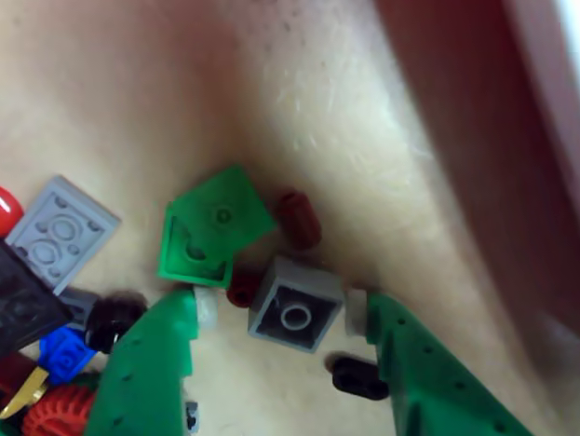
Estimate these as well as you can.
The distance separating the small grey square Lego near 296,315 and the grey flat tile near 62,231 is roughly 8.5 cm.
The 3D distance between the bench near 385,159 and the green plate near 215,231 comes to 6.1 cm.
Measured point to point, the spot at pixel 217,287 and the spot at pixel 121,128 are 6.4 cm apart.
